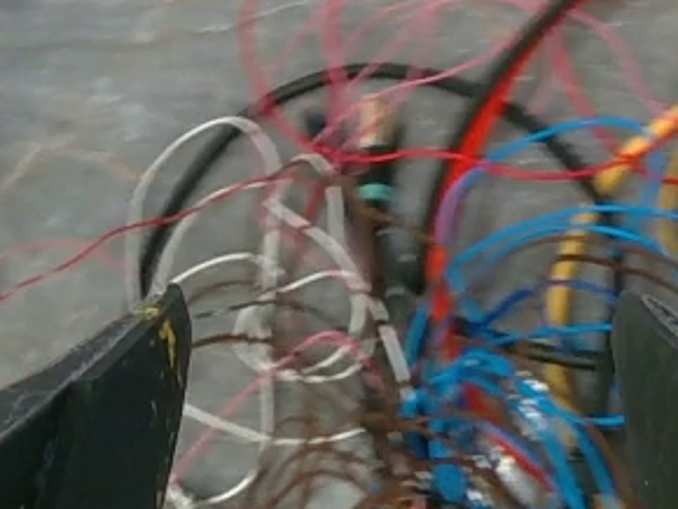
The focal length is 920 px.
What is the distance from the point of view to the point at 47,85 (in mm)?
464

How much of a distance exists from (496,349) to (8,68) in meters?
0.312

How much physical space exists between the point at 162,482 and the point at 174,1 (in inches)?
13.59

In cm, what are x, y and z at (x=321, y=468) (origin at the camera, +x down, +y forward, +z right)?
(7.6, 33.6, -0.6)

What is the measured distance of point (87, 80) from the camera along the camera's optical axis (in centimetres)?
45.1

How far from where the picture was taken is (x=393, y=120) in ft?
1.197

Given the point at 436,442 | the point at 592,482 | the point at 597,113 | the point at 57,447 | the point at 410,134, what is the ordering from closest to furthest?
the point at 57,447, the point at 592,482, the point at 436,442, the point at 597,113, the point at 410,134

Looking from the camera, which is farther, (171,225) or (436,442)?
(171,225)

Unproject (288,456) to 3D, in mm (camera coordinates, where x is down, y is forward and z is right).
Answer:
(74, 344, -18)

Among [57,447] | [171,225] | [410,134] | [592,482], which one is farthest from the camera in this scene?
[171,225]

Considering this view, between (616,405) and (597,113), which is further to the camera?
(597,113)

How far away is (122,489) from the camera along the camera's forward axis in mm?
119

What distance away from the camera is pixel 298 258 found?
0.365m

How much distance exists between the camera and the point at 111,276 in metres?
0.410

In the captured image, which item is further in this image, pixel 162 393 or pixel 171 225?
pixel 171 225

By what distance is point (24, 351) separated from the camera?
16.53 inches

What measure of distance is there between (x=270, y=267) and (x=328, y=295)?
2.9 cm

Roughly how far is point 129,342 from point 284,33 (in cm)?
30.1

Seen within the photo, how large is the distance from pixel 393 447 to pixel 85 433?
8.52 inches

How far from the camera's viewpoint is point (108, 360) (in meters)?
0.117

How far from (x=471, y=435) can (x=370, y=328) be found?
0.176ft

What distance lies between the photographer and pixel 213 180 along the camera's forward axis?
1.306 feet

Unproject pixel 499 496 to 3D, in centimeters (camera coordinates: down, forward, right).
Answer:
(7.6, 28.9, 5.1)
